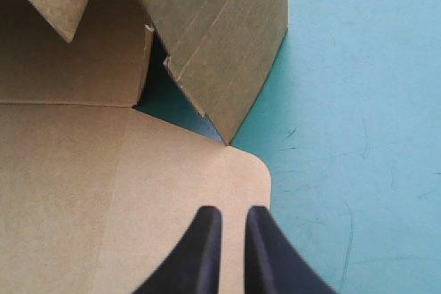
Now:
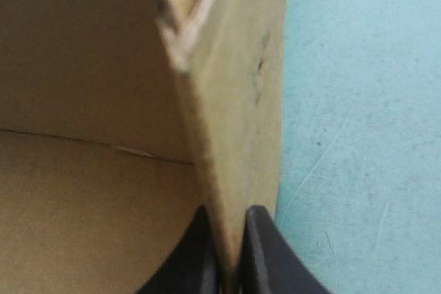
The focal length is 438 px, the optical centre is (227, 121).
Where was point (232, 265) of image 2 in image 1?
on the gripper
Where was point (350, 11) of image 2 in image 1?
out of view
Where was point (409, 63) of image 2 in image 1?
out of view
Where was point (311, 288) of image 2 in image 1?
on the gripper
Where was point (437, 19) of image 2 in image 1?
out of view
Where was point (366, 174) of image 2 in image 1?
out of view
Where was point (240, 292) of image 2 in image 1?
on the gripper
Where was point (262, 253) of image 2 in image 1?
on the gripper
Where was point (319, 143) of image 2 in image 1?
out of view
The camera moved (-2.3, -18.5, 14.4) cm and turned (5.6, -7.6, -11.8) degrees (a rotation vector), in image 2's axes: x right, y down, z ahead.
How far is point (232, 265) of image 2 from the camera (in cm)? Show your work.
In image 1: it moves with the camera, so can't triangulate
Depth by eye ≈ 9.8 cm
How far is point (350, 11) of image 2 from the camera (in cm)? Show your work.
In image 1: out of view, so can't triangulate
Depth by eye ≈ 30.0 cm
